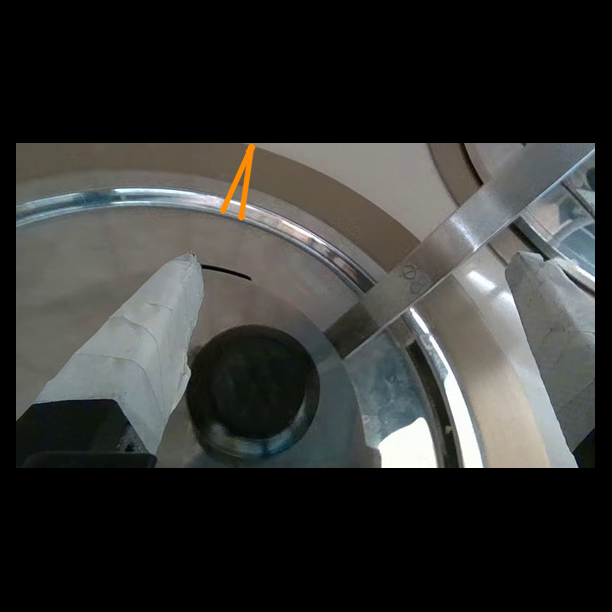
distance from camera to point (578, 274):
24.5cm.
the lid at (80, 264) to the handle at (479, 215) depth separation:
4.0cm.
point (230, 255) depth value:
18.5cm.
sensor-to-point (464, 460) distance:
16.6cm.
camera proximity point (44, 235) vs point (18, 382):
Point (18, 382).
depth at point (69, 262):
16.2cm.
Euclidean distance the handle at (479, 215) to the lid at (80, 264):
15.2cm.
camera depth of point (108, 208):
17.5cm.
